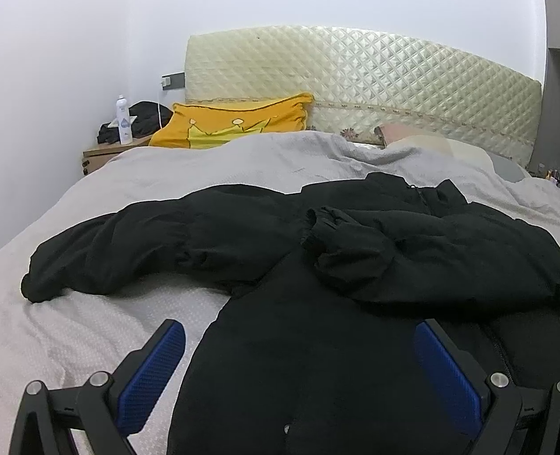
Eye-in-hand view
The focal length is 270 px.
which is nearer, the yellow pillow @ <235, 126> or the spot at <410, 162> The spot at <410, 162>
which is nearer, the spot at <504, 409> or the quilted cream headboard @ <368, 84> The spot at <504, 409>
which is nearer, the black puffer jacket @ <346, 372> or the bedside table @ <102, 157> The black puffer jacket
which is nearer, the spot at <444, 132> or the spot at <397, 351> The spot at <397, 351>
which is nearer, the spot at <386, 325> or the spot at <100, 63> The spot at <386, 325>
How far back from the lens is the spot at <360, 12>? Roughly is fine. 88 centimeters
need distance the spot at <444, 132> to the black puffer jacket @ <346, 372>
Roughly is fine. 116 centimeters
